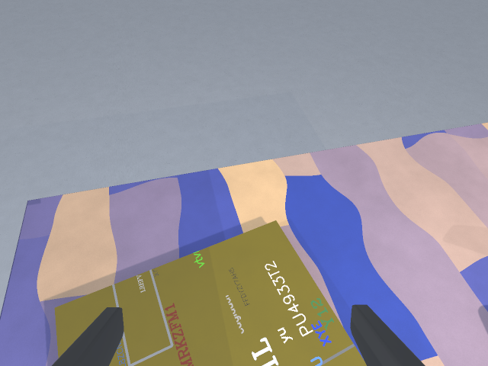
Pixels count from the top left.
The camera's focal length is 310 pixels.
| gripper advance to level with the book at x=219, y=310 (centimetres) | 11 |
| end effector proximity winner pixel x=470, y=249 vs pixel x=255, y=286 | pixel x=255, y=286 |
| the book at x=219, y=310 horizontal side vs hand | left |
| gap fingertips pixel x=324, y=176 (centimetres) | 25 |
